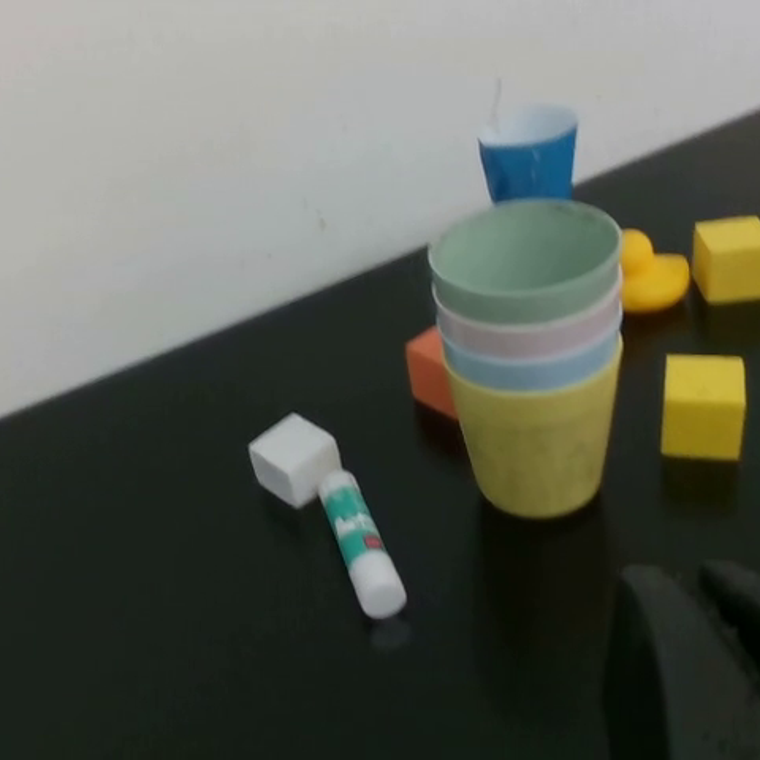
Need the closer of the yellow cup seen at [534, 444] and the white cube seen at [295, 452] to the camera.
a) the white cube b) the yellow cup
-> b)
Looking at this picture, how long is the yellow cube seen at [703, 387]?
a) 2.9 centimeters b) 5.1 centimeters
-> b)
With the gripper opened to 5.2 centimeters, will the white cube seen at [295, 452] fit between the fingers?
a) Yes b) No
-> a)
